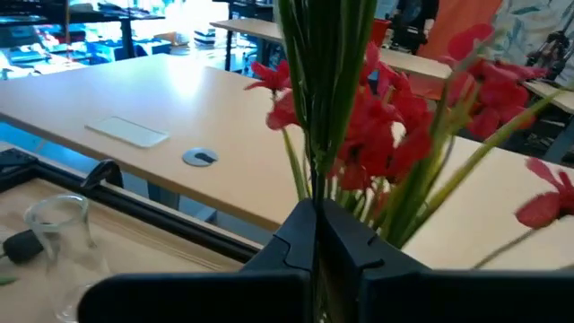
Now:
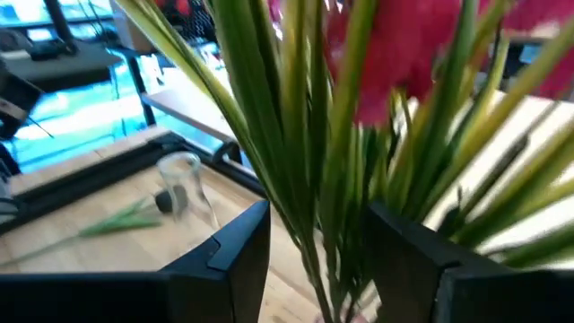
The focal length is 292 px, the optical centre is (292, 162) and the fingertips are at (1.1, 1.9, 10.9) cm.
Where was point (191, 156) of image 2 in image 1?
[76, 198]
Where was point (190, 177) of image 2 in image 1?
[78, 224]
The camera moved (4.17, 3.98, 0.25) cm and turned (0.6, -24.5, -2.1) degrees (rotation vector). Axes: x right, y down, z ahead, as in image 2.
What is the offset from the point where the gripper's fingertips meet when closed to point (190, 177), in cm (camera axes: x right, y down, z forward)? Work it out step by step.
In image 1: (78, 224)
Lens distortion: small
Without the rotation = (78, 224) rotated by (-0.6, 24.5, 2.1) degrees = (229, 211)
Shift in x = 229 - 190 = 39 px
Pixels from centre = 229 - 292 = -63 px
Depth = (focal length * move right - pixels from centre * move ahead) / shift = (292 * 4.17 - (-63) * 0.25) / 39 = (1217.64 - (-15.75)) / 39 = 1233.39 / 39 = 31.6 cm
Right of the camera = (x - centre x) * depth / focal length = (190 - 292) * 31.6 / 292 = -11.0 cm
Down from the camera = (y - centre y) * depth / focal length = (177 - 162) * 31.6 / 292 = 1.6 cm
From the fingertips = (right, down, depth) - fingertips = (-11.0, 1.6, 31.6) - (1.1, 1.9, 10.9) = (-12.1, -0.3, 20.7) cm
If I closed now, would that point be between the fingertips? no
